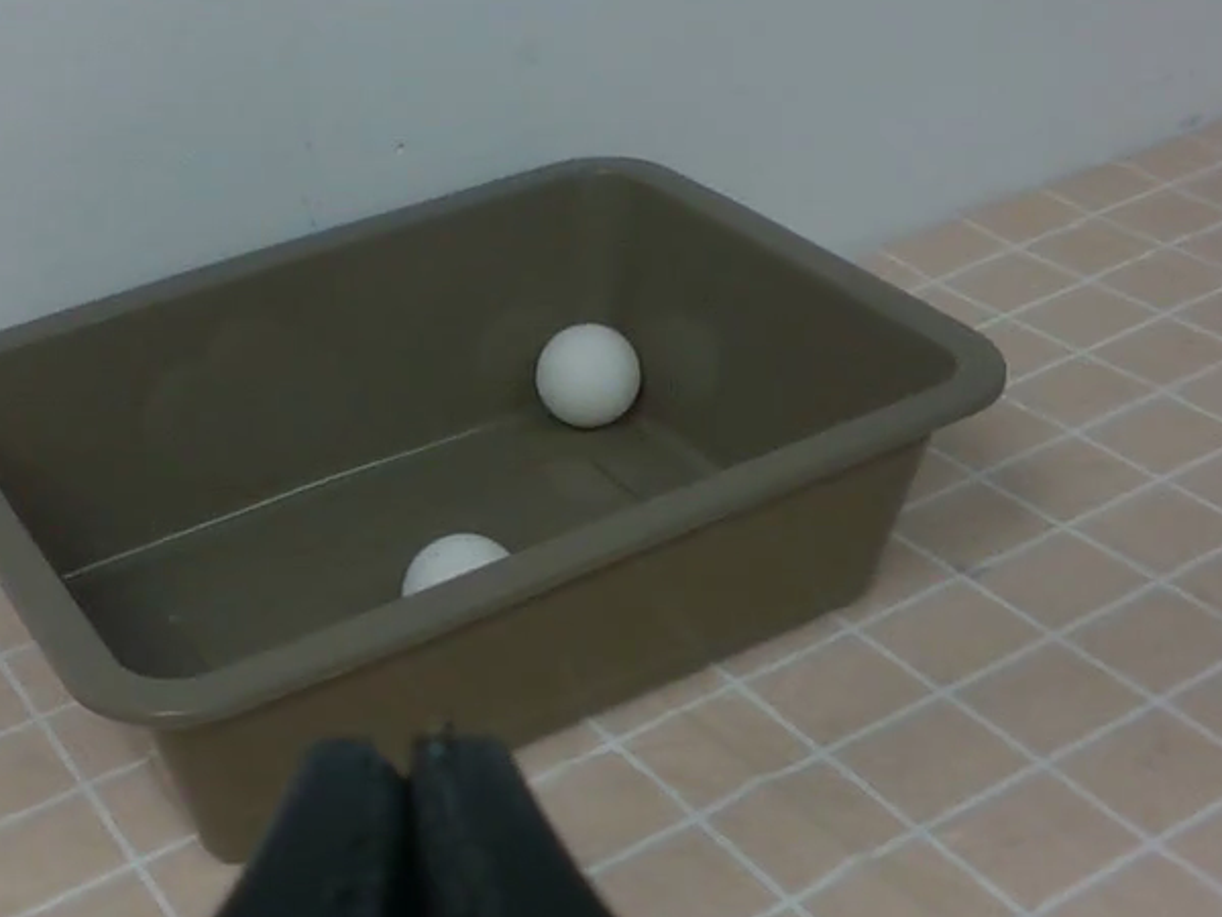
> Check whether the width of the ball at (589,361) is under 6 cm. (Y/N)
Y
> The ball at (589,361) — depth in centimetres?
69.4 cm
